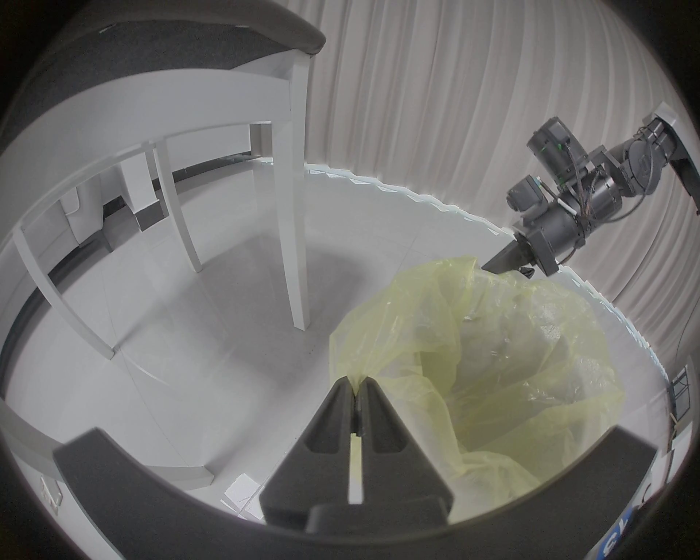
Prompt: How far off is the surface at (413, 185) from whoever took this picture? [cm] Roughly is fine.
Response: around 115 cm

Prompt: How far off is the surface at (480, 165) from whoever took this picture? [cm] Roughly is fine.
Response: around 87 cm

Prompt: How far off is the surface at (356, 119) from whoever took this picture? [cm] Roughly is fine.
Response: around 105 cm

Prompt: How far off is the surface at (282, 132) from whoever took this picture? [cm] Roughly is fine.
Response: around 14 cm

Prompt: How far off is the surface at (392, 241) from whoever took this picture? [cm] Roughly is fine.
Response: around 69 cm

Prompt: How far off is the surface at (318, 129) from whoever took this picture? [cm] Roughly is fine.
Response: around 118 cm

